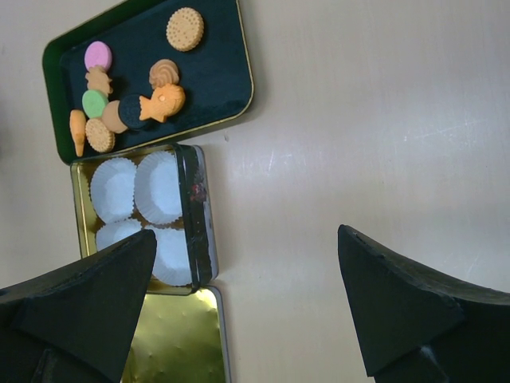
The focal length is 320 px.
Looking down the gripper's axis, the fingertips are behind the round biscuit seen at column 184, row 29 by 12.0 in.
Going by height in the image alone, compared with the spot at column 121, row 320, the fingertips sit higher.
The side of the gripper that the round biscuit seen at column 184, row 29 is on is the left.
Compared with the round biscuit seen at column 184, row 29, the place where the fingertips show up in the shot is lower.
